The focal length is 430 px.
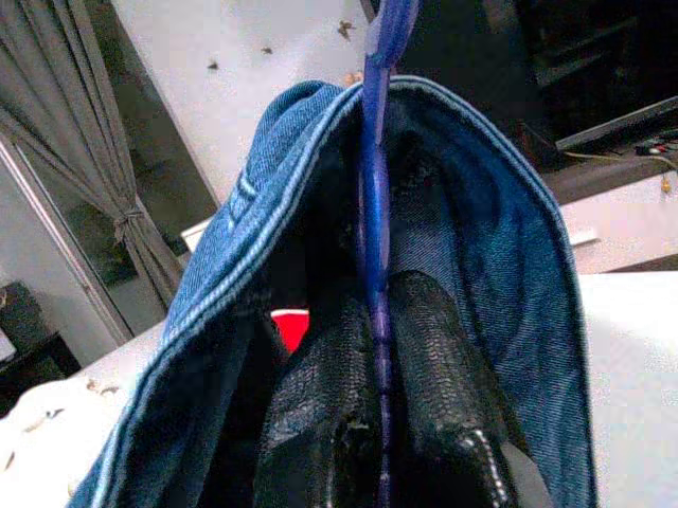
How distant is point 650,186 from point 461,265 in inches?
41.63

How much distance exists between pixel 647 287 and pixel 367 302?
0.45 metres

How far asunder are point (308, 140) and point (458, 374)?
1.85 inches

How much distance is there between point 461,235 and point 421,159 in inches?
1.02

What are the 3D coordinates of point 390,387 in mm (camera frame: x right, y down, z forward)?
(9, 24, 72)

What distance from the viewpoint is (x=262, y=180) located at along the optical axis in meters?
0.09

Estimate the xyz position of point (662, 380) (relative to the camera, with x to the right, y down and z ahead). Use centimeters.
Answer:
(23.6, 9.6, 30.5)

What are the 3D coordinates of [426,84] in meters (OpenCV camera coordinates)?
(0.018, -0.032, 0.083)

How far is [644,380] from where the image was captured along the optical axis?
31.1 cm

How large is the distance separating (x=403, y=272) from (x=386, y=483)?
3.9 centimetres

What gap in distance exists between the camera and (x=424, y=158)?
0.10 meters

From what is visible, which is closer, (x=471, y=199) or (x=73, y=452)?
(x=471, y=199)

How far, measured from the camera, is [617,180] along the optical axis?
3.074 ft

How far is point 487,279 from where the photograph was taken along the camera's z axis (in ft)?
0.37

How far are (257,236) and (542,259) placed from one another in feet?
0.23

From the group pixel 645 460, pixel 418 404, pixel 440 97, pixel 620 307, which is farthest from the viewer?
pixel 620 307

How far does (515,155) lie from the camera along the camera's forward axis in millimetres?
98

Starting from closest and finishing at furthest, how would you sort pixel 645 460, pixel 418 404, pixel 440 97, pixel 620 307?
pixel 418 404, pixel 440 97, pixel 645 460, pixel 620 307

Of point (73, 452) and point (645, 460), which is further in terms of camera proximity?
point (73, 452)

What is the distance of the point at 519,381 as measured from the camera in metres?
0.11

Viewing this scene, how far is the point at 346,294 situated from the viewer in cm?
8.1

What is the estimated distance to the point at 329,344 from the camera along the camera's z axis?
0.219 ft
